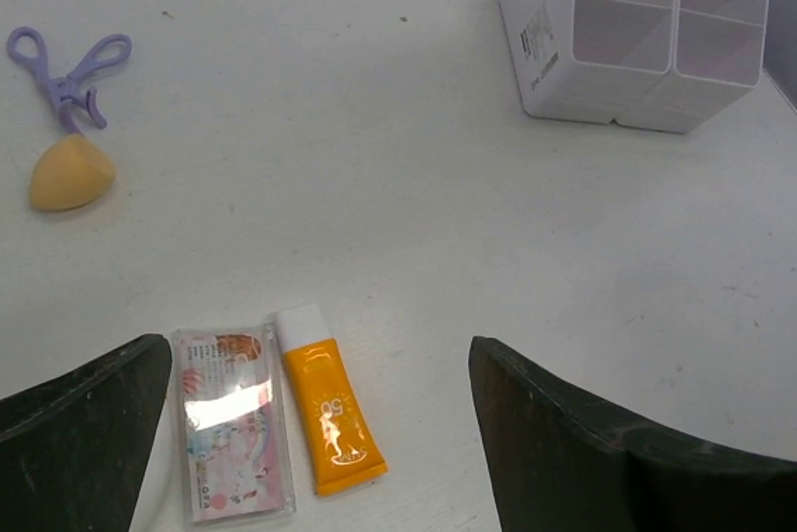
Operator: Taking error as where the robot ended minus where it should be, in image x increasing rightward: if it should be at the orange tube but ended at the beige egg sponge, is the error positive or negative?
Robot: negative
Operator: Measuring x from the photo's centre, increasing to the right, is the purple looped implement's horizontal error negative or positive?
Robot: negative
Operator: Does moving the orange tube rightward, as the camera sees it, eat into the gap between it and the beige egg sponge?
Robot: no
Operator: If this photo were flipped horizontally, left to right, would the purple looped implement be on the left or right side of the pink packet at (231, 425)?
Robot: right
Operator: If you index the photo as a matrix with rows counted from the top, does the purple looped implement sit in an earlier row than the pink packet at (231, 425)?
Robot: yes
